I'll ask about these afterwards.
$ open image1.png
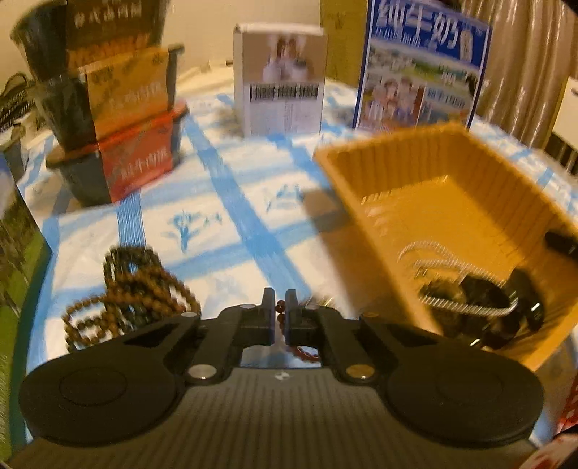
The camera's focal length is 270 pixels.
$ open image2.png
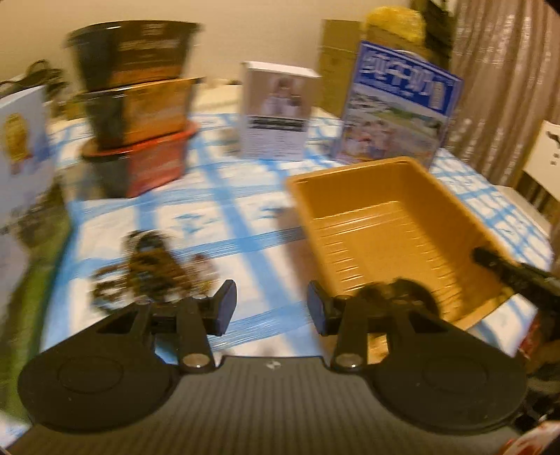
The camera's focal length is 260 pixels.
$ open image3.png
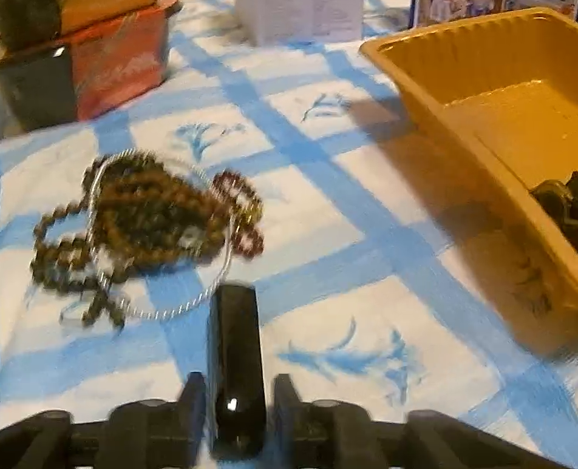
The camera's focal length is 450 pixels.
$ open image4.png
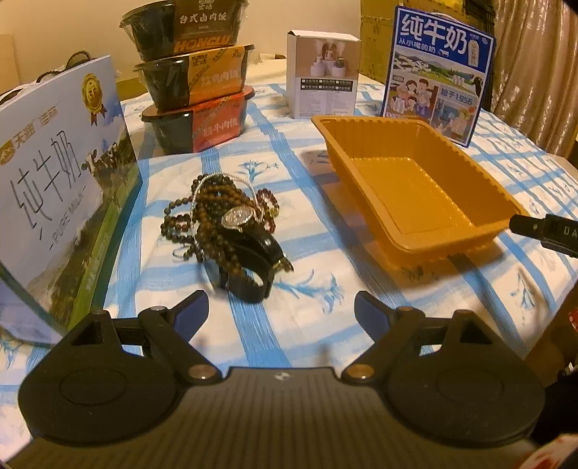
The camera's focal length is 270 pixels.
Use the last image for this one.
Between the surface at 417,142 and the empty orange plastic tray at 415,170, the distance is 5.4cm.
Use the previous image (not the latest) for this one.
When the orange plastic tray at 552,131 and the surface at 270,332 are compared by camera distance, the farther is the orange plastic tray at 552,131.
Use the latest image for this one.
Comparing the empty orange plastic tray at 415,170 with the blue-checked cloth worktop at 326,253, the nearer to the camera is the blue-checked cloth worktop.
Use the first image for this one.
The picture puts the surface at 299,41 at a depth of 32.8cm.
